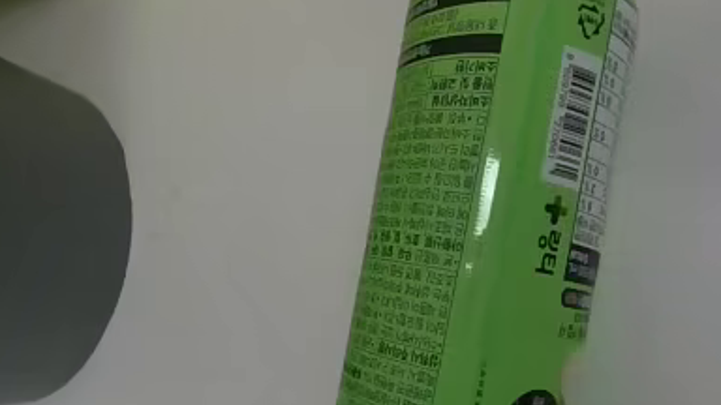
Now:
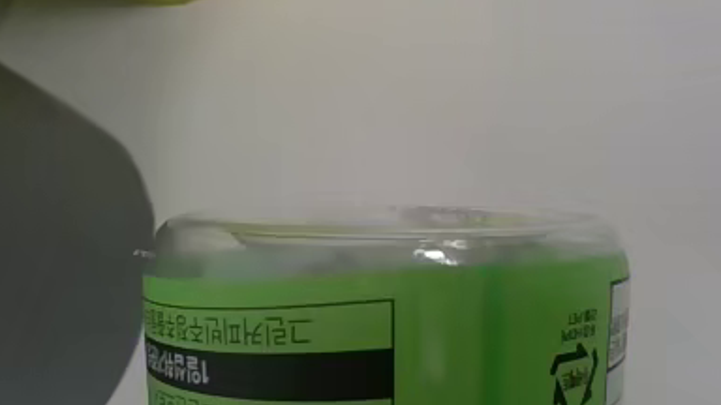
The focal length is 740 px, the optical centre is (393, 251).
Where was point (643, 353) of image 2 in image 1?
hidden
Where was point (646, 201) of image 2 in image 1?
hidden
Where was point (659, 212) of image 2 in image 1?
hidden
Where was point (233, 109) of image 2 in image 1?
[165, 44]
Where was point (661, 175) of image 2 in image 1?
out of view
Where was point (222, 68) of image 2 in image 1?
[151, 14]
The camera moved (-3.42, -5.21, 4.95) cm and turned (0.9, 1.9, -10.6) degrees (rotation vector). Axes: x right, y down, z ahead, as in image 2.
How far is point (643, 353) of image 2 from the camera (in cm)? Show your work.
Same point in image 1: hidden, so can't triangulate
Estimated depth: about 19.5 cm
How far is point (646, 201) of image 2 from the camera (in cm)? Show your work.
Same point in image 1: hidden, so can't triangulate
Estimated depth: about 20.3 cm
